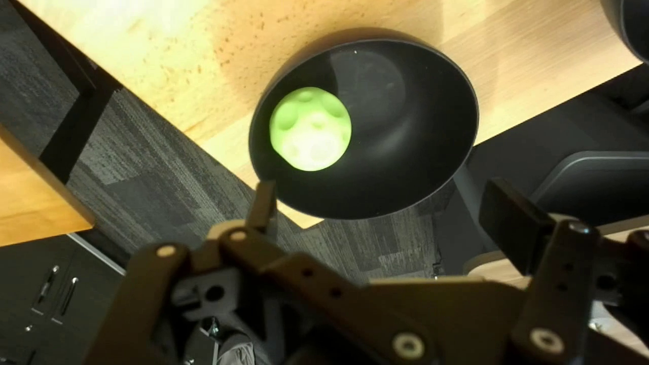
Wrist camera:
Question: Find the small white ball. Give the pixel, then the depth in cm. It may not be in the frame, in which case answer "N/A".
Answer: N/A

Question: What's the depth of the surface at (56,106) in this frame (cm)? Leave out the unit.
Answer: 125.5

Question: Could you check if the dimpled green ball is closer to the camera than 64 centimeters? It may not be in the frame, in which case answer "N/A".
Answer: yes

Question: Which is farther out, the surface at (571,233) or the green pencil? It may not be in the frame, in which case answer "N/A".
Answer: N/A

